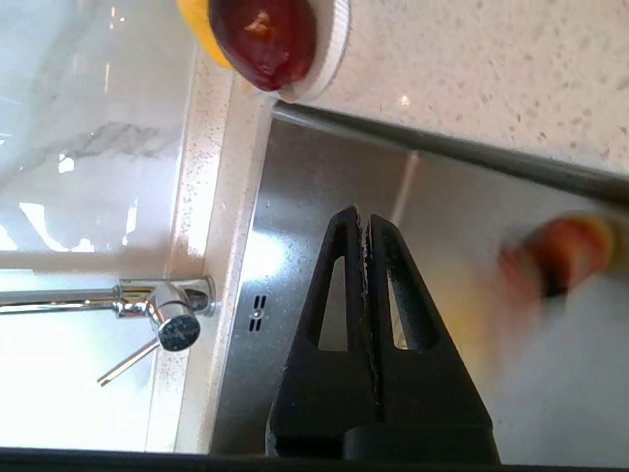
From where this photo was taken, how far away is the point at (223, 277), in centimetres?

49.6 cm

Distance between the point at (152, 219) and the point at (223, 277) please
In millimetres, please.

116 mm

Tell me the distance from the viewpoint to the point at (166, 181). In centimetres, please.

51.2 cm

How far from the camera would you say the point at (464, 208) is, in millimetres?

471 mm

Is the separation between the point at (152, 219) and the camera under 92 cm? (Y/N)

Y

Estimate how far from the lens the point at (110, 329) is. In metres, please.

0.546 m

